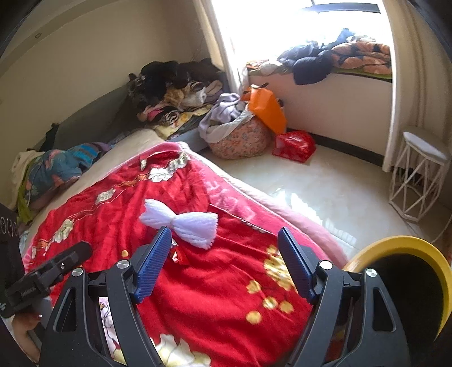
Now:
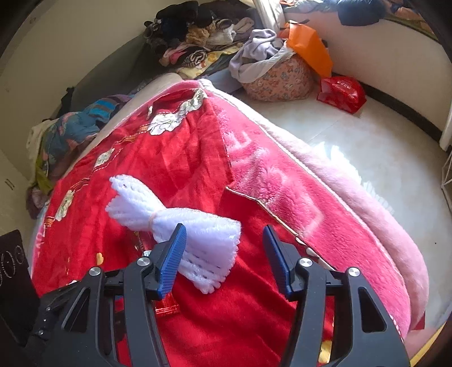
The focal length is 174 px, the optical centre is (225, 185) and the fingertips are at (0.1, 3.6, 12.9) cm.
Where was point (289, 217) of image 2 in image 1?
[239, 214]
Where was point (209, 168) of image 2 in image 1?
[199, 198]
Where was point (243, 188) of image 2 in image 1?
[217, 206]
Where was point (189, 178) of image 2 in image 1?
[187, 204]
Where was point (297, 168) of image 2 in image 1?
[242, 196]
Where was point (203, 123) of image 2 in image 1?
[191, 176]
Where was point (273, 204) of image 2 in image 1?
[231, 211]
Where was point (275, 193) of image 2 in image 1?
[231, 206]
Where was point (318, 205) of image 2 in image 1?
[253, 210]
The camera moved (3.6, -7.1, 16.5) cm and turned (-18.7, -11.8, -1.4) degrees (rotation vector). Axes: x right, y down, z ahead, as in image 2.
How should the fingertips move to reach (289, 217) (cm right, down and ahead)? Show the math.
Match in image 1: (239, 214)
Lens distortion: small
Corrected for the turn = (239, 214) rotated by (18.7, 11.8, 1.4) degrees = (276, 157)
Disparity in y = 157 - 217 = -60 px
Pixels from centre = 157 - 185 = -28 px
Depth = (focal length × move down - pixels from centre × move ahead) / disparity = (174 × (-7.1) - (-28) × 16.5) / (-60) = (-1235.4 - (-462)) / (-60) = -773.4 / (-60) = 12.9 cm
Right of the camera ≈ 5.1 cm
Down from the camera ≈ 2.5 cm
Offset = (right, down, depth) - fingertips = (5.1, 2.5, 12.9) - (0.1, 3.6, 12.9) = (5.0, -1.1, 0.0) cm
Between the fingers? maybe
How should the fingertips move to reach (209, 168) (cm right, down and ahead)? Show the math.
Match in image 1: (199, 198)
Lens distortion: small
Corrected for the turn = (199, 198) rotated by (18.7, 11.8, 1.4) degrees = (236, 140)
Disparity in y = 140 - 168 = -28 px
Pixels from centre = 140 - 185 = -45 px
Depth = (focal length × move down - pixels from centre × move ahead) / disparity = (174 × (-7.1) - (-45) × 16.5) / (-28) = (-1235.4 - (-742.5)) / (-28) = -492.9 / (-28) = 17.6 cm
Right of the camera = (x - centre x) × depth / focal length = (209 - 225) × 17.6 / 174 = -1.6 cm
Down from the camera = (y - centre y) × depth / focal length = (168 - 185) × 17.6 / 174 = -1.7 cm
Offset = (right, down, depth) - fingertips = (-1.6, -1.7, 17.6) - (0.1, 3.6, 12.9) = (-1.7, -5.3, 4.7) cm
Between the fingers? no
